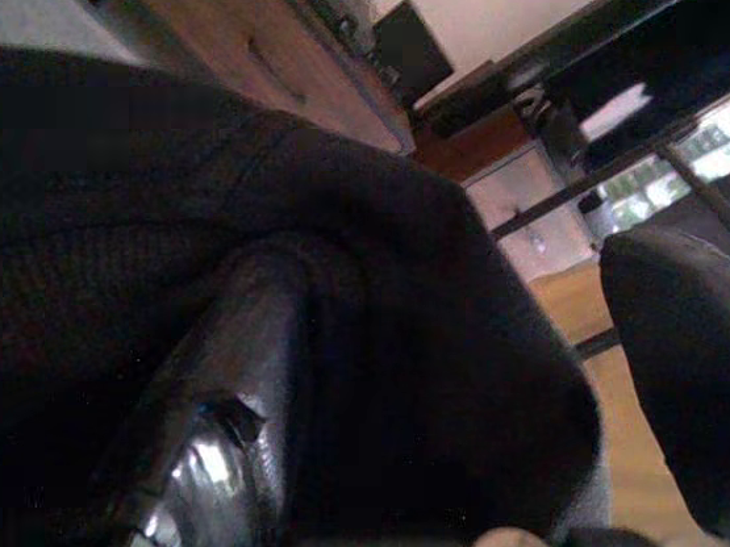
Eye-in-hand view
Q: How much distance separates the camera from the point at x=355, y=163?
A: 9.4 cm, roughly.
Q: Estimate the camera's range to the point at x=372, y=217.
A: Maybe 9.5 cm.
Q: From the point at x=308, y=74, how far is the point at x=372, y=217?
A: I'd say 92.7 cm.
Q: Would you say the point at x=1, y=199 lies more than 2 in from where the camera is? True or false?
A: true
